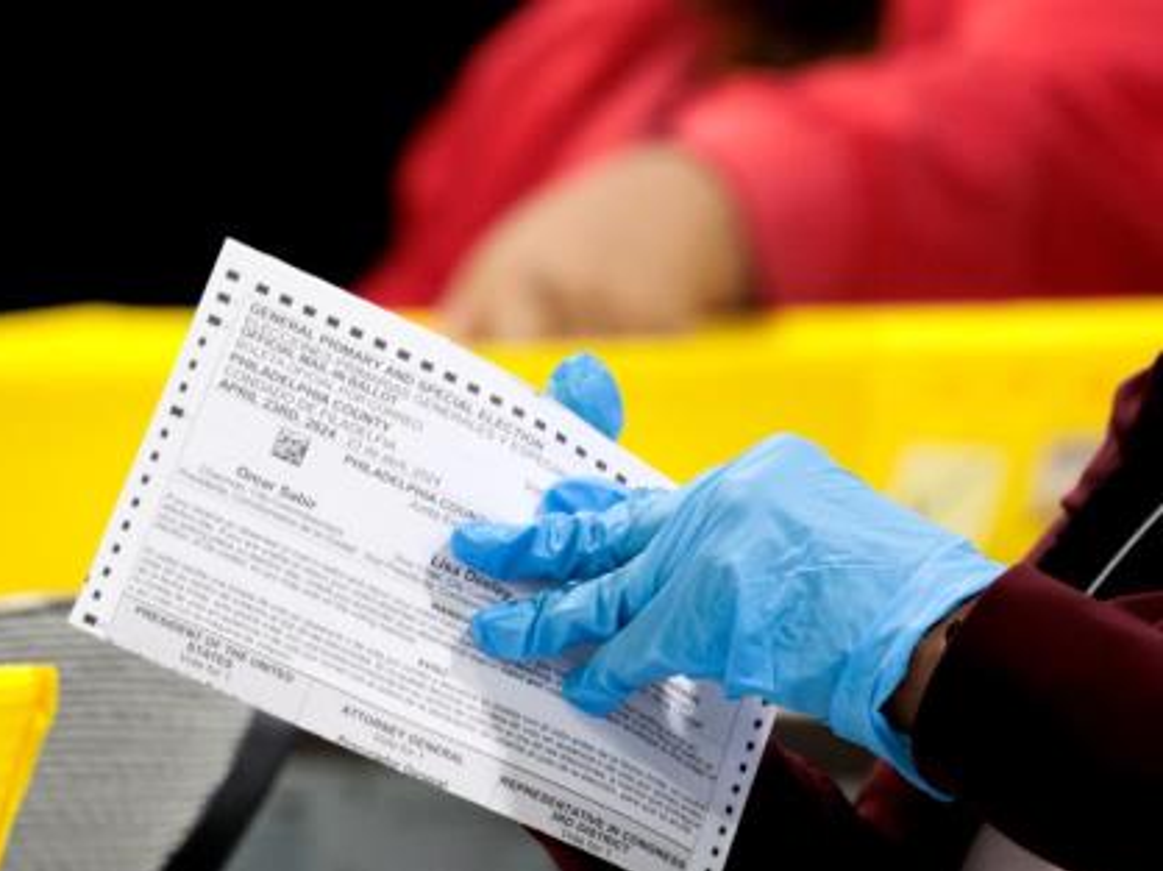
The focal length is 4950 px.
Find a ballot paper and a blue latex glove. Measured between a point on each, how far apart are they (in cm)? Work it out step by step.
Ballot paper: pixel (374, 577), depth: about 153.9 cm
Blue latex glove: pixel (735, 588), depth: about 154.9 cm
Offset across the image: about 11.3 cm
Depth offset = 154.9 - 153.9 = 1.0 cm
Straight-line distance = sqrt(offset across the image^2 + depth offset^2) = sqrt(11.3^2 + 1.0^2) = 11.3 cm
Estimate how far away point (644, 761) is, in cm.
159.0
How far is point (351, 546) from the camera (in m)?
1.533
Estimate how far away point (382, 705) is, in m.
1.539
